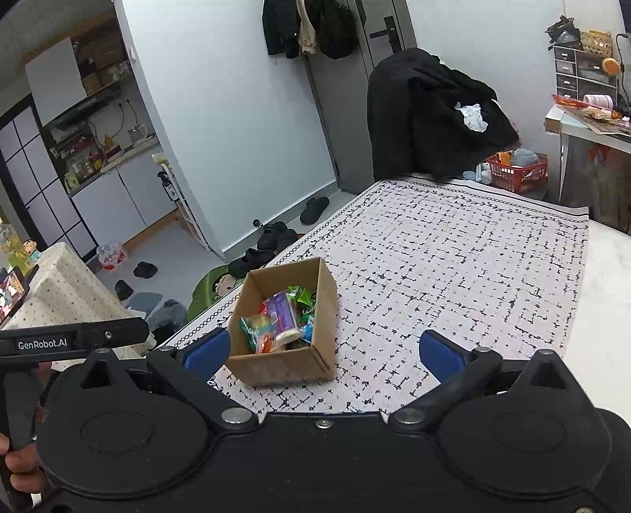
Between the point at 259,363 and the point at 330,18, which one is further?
the point at 330,18

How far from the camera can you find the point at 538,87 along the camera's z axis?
70.1 centimetres

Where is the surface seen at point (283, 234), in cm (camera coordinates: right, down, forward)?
(-22.2, -13.7, 162.0)

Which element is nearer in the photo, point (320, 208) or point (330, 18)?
point (330, 18)

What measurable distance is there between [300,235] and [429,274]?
1198 mm

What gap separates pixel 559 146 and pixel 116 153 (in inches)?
120.25

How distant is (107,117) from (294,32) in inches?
87.31

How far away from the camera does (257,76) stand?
4.533 feet

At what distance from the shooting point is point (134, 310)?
150.3 cm

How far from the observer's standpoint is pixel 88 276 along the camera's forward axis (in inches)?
27.90

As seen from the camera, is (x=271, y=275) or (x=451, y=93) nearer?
(x=271, y=275)

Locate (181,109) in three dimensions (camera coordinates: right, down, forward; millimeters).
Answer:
(-706, -743, 1202)

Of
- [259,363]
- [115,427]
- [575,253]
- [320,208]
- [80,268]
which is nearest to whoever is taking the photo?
[115,427]

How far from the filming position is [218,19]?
1090 millimetres

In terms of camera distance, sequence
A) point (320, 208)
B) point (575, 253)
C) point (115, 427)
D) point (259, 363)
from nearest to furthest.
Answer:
1. point (115, 427)
2. point (259, 363)
3. point (575, 253)
4. point (320, 208)

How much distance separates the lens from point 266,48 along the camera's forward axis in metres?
1.332

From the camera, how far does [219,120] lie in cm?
135.3

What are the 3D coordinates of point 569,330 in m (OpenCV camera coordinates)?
(0.391, 0.112, 0.338)

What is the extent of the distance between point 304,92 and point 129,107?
1979 millimetres

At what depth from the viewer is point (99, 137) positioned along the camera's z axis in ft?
6.806

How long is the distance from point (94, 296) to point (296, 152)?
54.54 inches

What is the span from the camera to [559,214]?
53.2 cm

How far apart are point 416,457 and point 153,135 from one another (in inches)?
119.64
